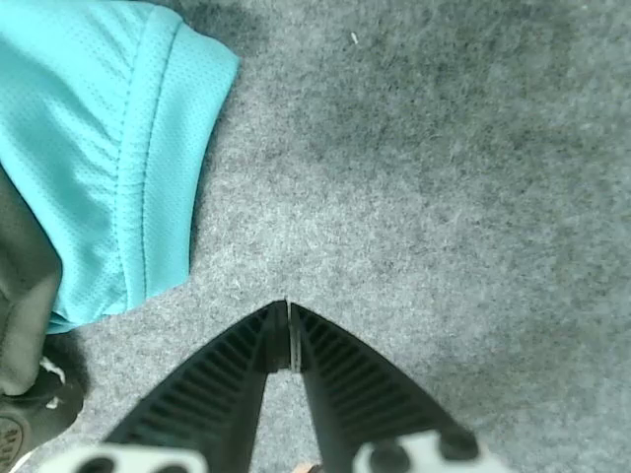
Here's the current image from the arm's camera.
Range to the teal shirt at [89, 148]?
Roughly 0.126 m.
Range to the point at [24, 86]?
Roughly 0.113 m.
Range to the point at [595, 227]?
Roughly 0.177 m.
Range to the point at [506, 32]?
Roughly 0.150 m.
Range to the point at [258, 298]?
Roughly 0.187 m.
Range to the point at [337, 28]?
Roughly 0.150 m.
